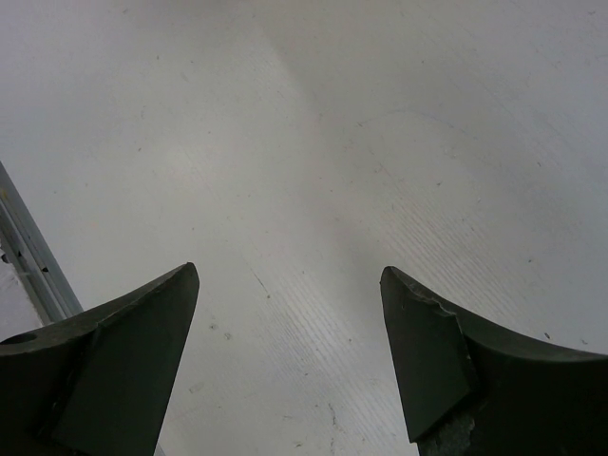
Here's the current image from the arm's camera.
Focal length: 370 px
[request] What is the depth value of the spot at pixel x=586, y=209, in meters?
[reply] 0.251 m
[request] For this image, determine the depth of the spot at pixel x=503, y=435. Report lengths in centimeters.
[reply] 6.4 cm
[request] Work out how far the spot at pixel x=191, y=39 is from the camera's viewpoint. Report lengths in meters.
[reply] 0.342 m
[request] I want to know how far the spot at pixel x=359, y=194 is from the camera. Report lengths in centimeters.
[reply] 29.0 cm
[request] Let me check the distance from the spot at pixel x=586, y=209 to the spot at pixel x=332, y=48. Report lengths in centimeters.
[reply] 22.5 cm
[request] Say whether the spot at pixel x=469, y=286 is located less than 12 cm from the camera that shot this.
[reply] No
